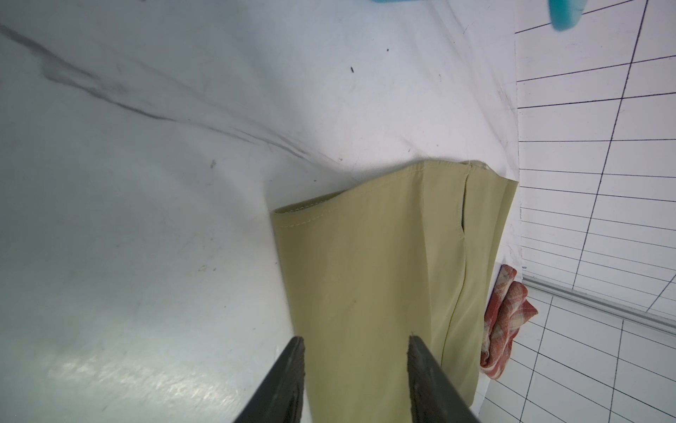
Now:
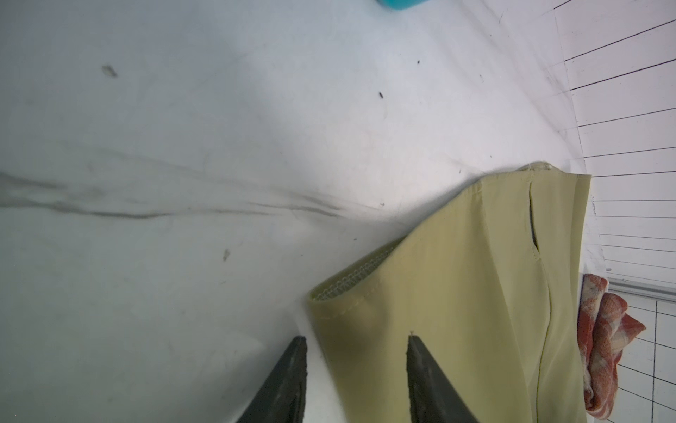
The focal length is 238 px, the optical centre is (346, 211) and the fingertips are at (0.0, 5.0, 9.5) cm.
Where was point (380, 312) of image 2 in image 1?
[326, 240]
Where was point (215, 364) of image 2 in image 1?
[195, 244]
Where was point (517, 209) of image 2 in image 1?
[452, 194]
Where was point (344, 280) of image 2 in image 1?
[301, 209]
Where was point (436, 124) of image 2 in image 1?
[395, 106]
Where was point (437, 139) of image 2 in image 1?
[393, 118]
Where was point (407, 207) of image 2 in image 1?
[361, 167]
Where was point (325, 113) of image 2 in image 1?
[304, 73]
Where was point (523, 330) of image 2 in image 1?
[438, 288]
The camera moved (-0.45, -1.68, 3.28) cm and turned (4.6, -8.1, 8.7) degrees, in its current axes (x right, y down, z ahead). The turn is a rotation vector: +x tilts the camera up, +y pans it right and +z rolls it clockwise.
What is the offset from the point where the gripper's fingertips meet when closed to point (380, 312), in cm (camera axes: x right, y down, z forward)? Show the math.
Match in image 1: (326, 240)
Lens distortion: small
Without the rotation = (326, 240) rotated by (-4.6, 8.1, -8.7) degrees = (366, 260)
Parallax in y = 260 - 312 = -52 px
Pixels from centre = 260 - 211 = 49 px
Depth = (focal length × move down - pixels from centre × move ahead) / parallax = (238 × (-1.68) - 49 × 3.28) / (-52) = (-399.84 - 160.72) / (-52) = -560.56 / (-52) = 10.8 cm
Right of the camera ≈ 1.5 cm
Down from the camera ≈ 4.3 cm
Offset = (right, down, depth) - fingertips = (1.5, 4.3, 10.8) - (0.0, 5.0, 9.5) = (1.5, -0.7, 1.3) cm
Would closing now pinch that exact spot? maybe
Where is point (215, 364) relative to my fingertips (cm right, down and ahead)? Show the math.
Match in image 1: (195, 244)
Lens distortion: small, but non-square pixels can throw off triangulation
Depth ≈ 8.0 cm
Right of the camera ≈ -4.4 cm
Down from the camera ≈ 4.8 cm
Offset = (right, down, depth) - fingertips = (-4.4, 4.8, 8.0) - (0.0, 5.0, 9.5) = (-4.4, -0.2, -1.5) cm
Would closing now pinch that exact spot? maybe
